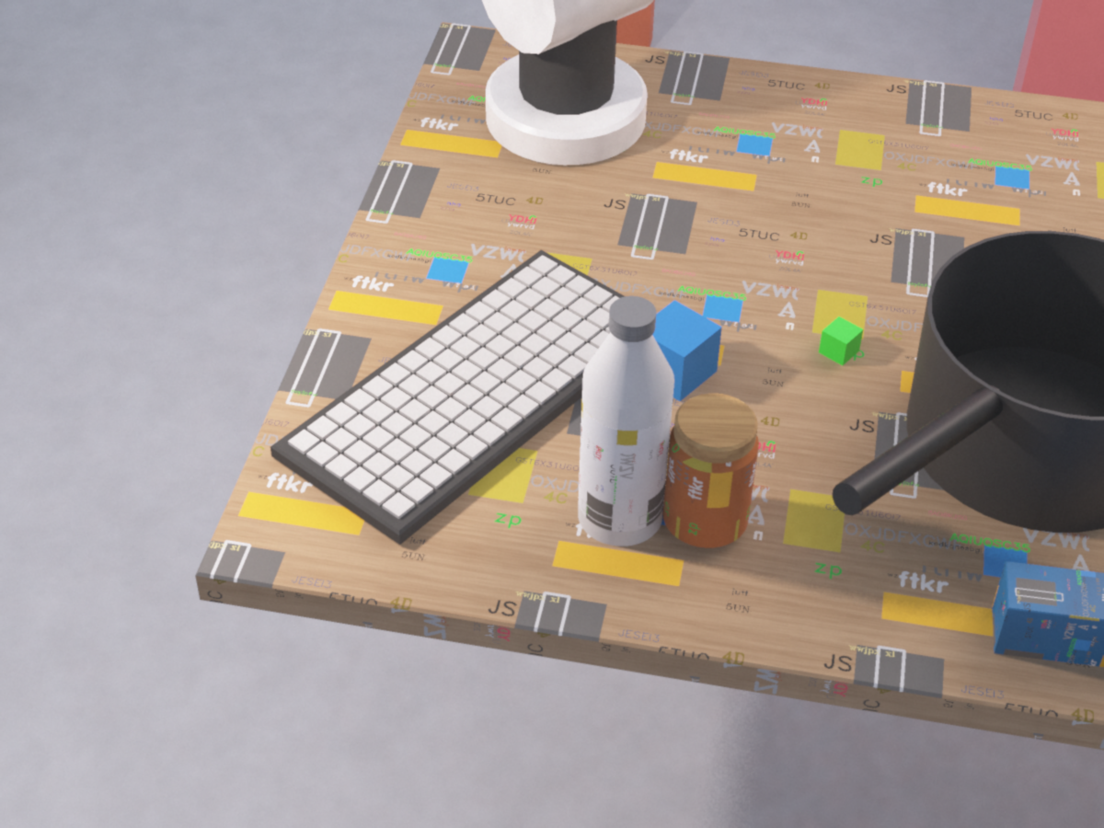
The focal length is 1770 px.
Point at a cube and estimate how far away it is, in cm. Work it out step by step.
Pixel: (840, 340)
Edges: (822, 330), (859, 351)
Apparent span = √((859 - 822)² + (351 - 330)²) = 43 px
Physical span ≈ 3.4 cm
Distance from the camera = focal length · physical span / apparent span = 1770 · 3.4 / 43 = 140.0 cm
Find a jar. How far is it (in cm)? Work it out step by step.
Pixel: (710, 470)
Edges: (701, 547), (720, 393)
Apparent span = √((720 - 701)² + (547 - 393)²) = 155 px
Physical span ≈ 11.0 cm
Distance from the camera = focal length · physical span / apparent span = 1770 · 11.0 / 155 = 125.6 cm
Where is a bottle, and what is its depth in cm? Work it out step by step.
Pixel: (625, 429)
Edges: (582, 417), (670, 424)
Apparent span = √((670 - 582)² + (424 - 417)²) = 88 px
Physical span ≈ 5.8 cm
Distance from the camera = focal length · physical span / apparent span = 1770 · 5.8 / 88 = 116.7 cm
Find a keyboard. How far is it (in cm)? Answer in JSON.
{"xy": [455, 398], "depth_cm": 132.0}
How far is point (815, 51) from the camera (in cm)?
283.8
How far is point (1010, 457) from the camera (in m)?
1.217
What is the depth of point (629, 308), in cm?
112.8
